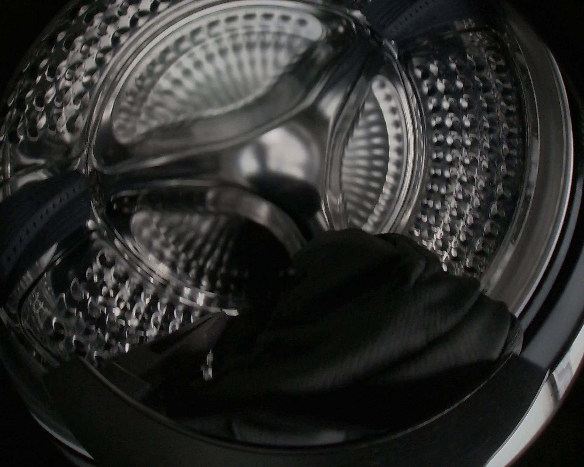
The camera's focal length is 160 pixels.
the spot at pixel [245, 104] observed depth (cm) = 11.8
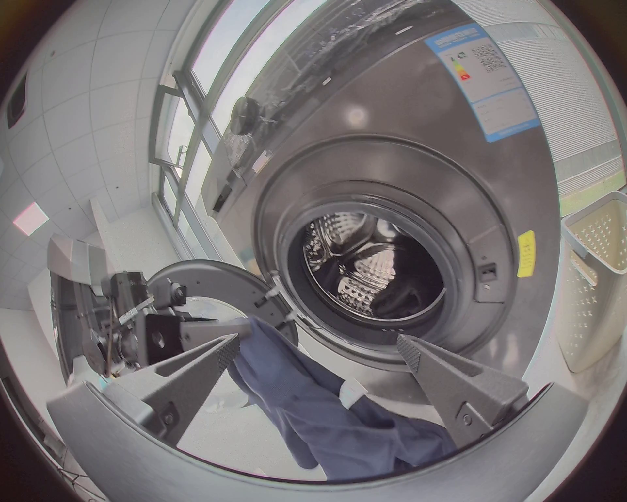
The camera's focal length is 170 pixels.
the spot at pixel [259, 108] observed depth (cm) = 18.1
